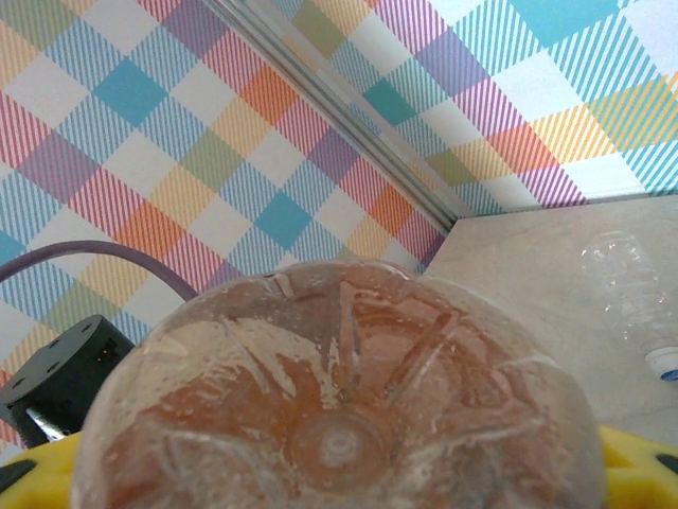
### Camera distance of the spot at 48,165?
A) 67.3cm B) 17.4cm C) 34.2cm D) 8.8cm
A

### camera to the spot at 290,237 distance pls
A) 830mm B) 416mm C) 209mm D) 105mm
A

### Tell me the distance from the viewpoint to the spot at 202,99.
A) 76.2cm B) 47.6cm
A

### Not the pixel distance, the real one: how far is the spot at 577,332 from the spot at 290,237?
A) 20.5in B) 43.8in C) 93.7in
A

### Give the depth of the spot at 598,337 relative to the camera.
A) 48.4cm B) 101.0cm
A

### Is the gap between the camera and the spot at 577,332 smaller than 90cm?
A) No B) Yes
B

